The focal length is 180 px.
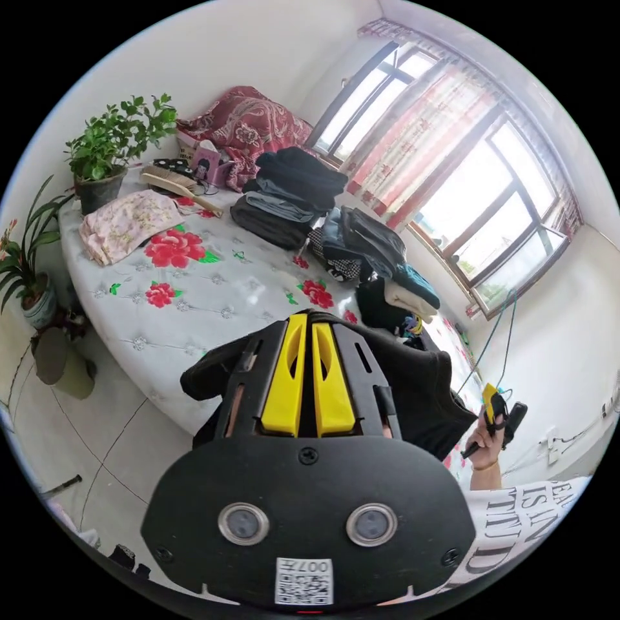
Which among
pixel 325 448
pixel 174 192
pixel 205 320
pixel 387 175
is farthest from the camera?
pixel 387 175

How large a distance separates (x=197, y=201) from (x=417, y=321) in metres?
1.13

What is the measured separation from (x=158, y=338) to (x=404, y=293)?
2.858 ft

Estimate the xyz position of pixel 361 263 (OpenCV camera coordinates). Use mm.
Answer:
(209, -217, 720)

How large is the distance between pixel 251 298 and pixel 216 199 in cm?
66.2

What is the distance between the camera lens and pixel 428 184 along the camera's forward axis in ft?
4.07

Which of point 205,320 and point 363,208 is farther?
point 363,208

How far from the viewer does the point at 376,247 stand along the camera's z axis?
2.132 ft

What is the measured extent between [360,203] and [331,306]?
1.49 metres

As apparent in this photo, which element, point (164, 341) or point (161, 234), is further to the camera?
point (161, 234)

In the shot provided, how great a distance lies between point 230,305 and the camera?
48.1 cm

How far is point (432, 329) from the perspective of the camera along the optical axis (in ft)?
4.35

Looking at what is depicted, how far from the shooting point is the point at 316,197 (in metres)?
0.70

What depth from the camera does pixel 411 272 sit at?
74.1cm

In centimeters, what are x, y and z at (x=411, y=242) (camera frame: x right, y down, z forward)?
(105.9, -77.1, 166.8)

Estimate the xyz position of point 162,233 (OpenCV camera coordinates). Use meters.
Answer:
(-0.517, -0.284, 0.465)

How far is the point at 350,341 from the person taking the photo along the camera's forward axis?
0.324 ft

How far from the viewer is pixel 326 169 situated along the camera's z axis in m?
0.64

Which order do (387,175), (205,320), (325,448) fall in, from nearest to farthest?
1. (325,448)
2. (205,320)
3. (387,175)

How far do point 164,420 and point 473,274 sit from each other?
2906mm

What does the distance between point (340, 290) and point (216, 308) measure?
558mm

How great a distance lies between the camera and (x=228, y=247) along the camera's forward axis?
1.984 feet

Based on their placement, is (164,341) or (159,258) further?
(159,258)
